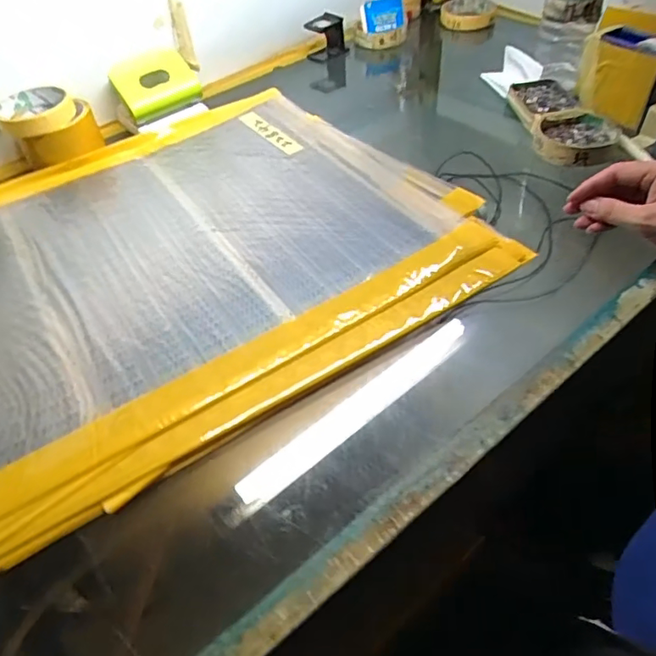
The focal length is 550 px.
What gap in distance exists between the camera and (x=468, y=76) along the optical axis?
104.5 centimetres

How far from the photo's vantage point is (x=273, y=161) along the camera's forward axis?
2.044 feet

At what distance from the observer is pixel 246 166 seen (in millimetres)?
619

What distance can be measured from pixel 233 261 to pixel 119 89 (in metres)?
0.33

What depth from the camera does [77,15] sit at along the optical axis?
100.6cm

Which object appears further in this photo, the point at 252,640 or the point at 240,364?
the point at 240,364

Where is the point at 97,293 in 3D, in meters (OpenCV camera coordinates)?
(-0.205, -0.031, 0.488)

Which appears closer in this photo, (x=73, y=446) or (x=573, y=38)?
(x=73, y=446)

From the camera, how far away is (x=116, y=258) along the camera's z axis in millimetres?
520

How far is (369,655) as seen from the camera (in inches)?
17.20

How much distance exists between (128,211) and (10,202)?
0.15 m

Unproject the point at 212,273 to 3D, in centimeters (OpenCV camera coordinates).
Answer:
(-10.5, -5.0, 49.6)

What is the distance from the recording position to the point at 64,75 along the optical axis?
1.15m

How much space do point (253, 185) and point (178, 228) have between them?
0.10 meters

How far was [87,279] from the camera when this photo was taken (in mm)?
505

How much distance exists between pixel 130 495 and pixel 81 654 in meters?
0.20

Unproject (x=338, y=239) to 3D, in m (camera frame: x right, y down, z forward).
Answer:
(0.010, -0.083, 0.513)

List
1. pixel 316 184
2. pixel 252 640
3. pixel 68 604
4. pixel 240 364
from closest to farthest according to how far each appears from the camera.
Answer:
pixel 252 640 < pixel 240 364 < pixel 68 604 < pixel 316 184

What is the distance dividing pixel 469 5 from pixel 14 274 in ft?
2.63

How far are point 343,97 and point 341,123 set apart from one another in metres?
0.08

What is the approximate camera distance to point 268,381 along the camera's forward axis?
0.41 meters

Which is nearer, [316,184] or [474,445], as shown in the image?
[474,445]

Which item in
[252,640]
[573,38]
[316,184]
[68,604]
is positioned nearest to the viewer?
[252,640]
